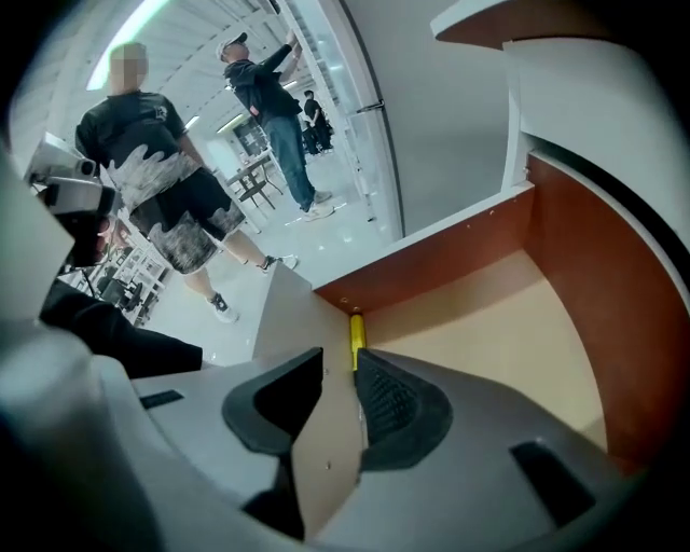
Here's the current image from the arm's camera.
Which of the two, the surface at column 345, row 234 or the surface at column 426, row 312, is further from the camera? That's the surface at column 345, row 234.
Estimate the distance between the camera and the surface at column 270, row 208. It's roughly 209.3 cm from the lens.
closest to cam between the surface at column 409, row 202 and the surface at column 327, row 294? Should be the surface at column 327, row 294.
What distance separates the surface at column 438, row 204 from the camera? Depth: 53.5 cm.
